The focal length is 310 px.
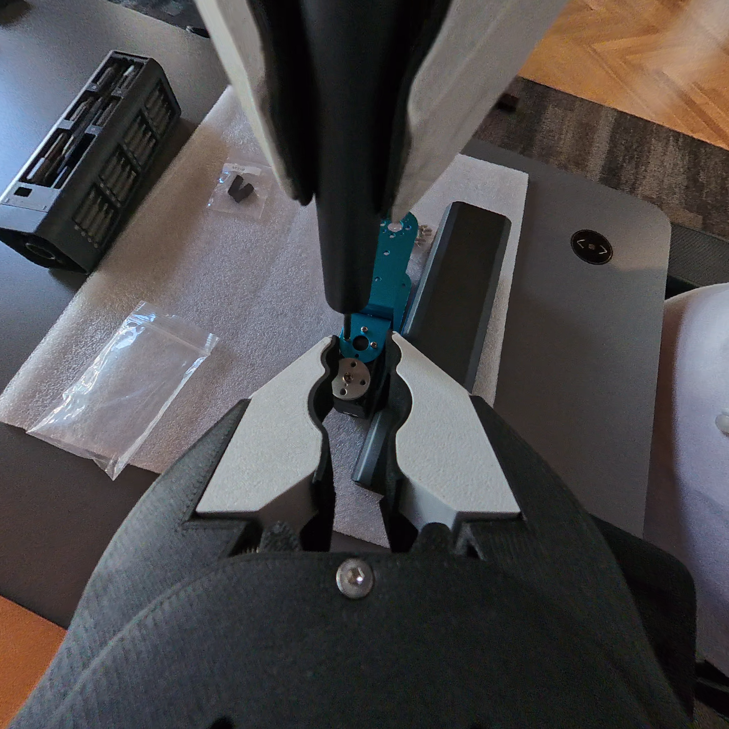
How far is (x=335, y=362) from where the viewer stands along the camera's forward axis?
5.04 inches

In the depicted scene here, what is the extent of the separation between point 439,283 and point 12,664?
24.8cm

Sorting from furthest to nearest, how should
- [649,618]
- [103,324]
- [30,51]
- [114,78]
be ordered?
1. [30,51]
2. [114,78]
3. [103,324]
4. [649,618]

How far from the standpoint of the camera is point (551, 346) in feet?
0.714

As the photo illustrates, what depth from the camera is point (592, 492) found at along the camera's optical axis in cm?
18.7

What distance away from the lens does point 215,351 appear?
19.5 centimetres

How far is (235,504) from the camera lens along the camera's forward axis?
0.065m

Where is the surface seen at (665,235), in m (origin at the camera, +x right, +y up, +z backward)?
(0.257, 0.110, -0.261)

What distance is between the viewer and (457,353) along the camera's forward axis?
161 millimetres

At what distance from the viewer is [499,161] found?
27.5 cm

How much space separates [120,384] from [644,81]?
2564mm

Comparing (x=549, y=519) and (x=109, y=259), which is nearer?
(x=549, y=519)

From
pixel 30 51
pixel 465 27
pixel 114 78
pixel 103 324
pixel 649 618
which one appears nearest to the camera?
pixel 465 27

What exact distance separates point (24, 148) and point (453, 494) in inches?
15.31

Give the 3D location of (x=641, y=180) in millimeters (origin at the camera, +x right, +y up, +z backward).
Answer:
(1202, 801, -1329)

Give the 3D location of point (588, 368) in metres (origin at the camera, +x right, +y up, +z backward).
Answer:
(0.157, -0.003, -0.214)

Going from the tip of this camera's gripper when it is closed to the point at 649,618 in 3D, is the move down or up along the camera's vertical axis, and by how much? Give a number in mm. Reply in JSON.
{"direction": "down", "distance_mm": 138}

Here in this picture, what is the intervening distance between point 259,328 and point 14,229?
0.141m

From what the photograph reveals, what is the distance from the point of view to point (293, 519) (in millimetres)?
70

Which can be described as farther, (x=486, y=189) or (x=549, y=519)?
(x=486, y=189)

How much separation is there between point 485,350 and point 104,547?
9.75 inches

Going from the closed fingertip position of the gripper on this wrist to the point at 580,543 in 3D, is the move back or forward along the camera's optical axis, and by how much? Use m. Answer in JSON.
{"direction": "back", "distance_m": 0.095}

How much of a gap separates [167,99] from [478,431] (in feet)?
1.113

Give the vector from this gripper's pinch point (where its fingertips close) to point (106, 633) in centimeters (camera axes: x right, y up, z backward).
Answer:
(-3.9, -5.6, 10.5)

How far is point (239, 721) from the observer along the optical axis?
3.7 cm

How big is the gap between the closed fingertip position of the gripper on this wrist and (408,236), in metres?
0.064

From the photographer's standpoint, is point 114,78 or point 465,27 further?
point 114,78
